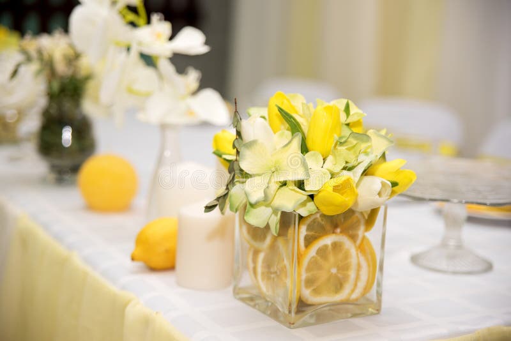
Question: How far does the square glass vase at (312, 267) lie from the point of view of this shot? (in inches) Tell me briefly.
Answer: Roughly 32.5 in from the viewpoint.

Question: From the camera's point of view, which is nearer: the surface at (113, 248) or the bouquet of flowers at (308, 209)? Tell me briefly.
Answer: That would be the bouquet of flowers at (308, 209).

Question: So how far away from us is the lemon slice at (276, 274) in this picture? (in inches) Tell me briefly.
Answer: About 32.9 in.

